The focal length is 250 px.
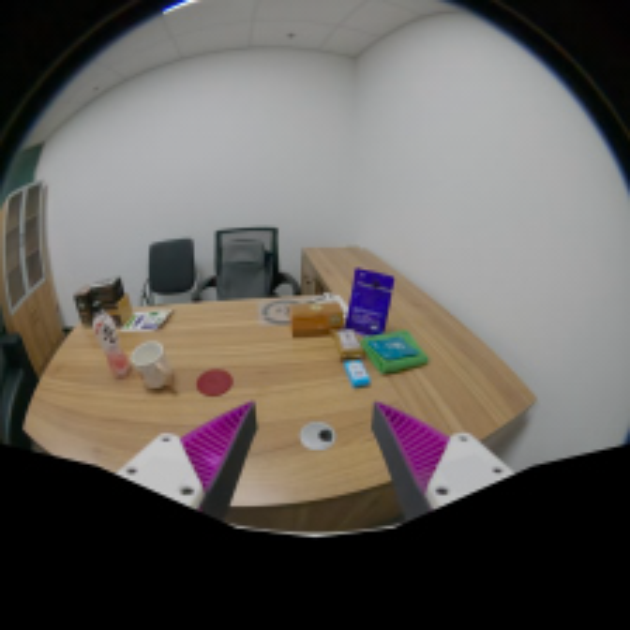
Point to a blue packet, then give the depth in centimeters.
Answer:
(358, 375), 55.3 centimeters

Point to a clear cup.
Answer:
(150, 361)

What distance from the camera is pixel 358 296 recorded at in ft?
2.37

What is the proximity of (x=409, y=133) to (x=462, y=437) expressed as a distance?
145.4cm

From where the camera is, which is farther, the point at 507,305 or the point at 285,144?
the point at 285,144

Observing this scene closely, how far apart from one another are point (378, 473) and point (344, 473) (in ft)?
0.20

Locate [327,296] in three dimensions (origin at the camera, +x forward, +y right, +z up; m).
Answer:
(0.953, 0.047, 0.068)

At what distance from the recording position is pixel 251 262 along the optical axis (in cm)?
141.5

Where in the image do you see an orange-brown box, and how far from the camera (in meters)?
(313, 319), 0.698 meters

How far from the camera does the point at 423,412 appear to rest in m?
0.48

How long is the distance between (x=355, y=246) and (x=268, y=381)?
159.7 cm

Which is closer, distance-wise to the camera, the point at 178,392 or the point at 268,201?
the point at 178,392

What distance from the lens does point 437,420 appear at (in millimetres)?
456

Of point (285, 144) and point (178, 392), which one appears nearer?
point (178, 392)

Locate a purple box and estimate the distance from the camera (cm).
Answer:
(372,299), 71.0 cm

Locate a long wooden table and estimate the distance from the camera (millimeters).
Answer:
(254,395), 513 millimeters

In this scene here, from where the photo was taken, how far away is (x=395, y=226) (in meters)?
1.33

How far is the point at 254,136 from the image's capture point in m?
1.46

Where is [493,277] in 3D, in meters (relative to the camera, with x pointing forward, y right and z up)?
(0.715, 0.650, 0.135)

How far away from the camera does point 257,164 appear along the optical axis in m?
1.58

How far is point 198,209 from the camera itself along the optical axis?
5.318 feet

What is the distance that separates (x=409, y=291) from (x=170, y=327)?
1.01 meters
